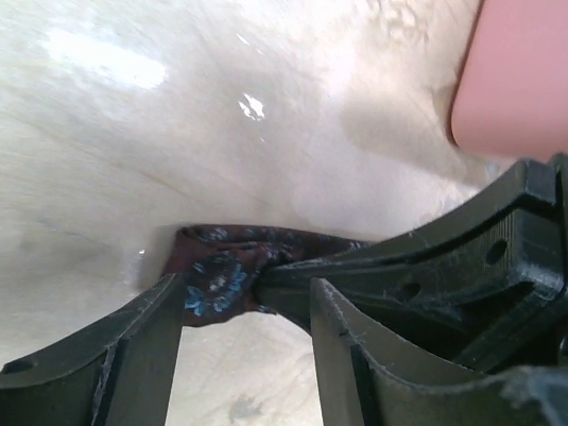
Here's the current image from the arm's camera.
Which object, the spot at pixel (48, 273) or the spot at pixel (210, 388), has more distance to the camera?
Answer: the spot at pixel (210, 388)
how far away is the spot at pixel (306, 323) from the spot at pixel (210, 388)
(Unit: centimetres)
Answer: 6.6 cm
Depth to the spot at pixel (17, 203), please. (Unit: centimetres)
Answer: 13.9 cm
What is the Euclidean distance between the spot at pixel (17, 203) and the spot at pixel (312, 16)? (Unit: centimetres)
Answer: 14.5 cm
